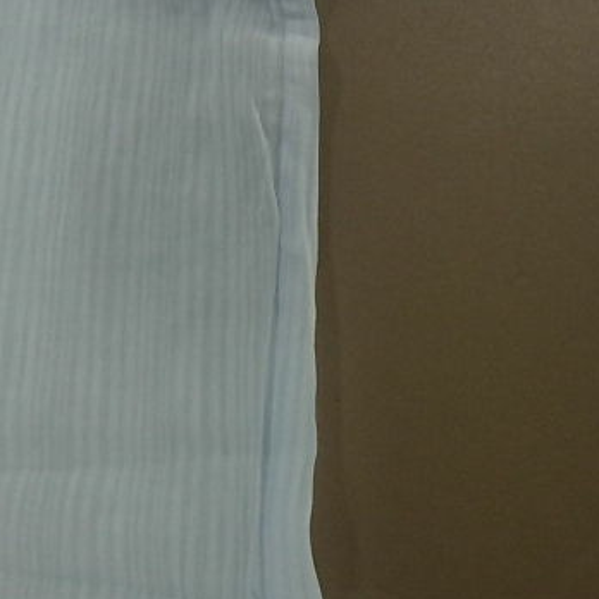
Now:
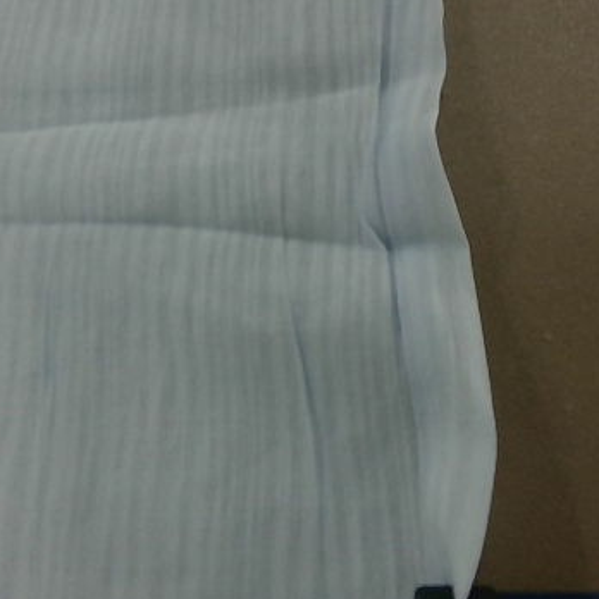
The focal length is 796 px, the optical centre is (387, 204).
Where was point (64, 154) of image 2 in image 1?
[2, 504]
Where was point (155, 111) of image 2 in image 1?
[77, 465]
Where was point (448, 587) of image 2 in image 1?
out of view
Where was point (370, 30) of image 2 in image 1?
[256, 395]
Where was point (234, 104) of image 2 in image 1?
[143, 462]
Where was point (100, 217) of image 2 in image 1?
[35, 568]
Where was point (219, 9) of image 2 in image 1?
[129, 363]
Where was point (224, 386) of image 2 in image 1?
out of view
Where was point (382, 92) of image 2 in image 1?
[264, 459]
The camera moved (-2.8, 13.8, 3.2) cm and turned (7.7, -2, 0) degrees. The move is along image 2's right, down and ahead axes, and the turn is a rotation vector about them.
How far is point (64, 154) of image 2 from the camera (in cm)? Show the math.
Match in image 1: (2, 504)
Lens distortion: small
Corrected for the turn = (2, 504) rotated by (-7.7, 2, 0) degrees = (13, 627)
Shift in y = 627 - 154 = 473 px
Pixels from centre = 627 - 204 = 423 px
Depth = (focal length × move down - pixels from centre × move ahead) / shift = (796 × 13.8 - 423 × 3.2) / 473 = (10984.8 - 1353.6) / 473 = 9631.2 / 473 = 20.4 cm
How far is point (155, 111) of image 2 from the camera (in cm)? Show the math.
Match in image 1: (77, 465)
Lens distortion: small
Corrected for the turn = (77, 465) rotated by (-7.7, 2, 0) degrees = (92, 585)
Shift in y = 585 - 111 = 474 px
Pixels from centre = 585 - 204 = 381 px
Depth = (focal length × move down - pixels from centre × move ahead) / shift = (796 × 13.8 - 381 × 3.2) / 474 = (10984.8 - 1219.2) / 474 = 9765.6 / 474 = 20.6 cm
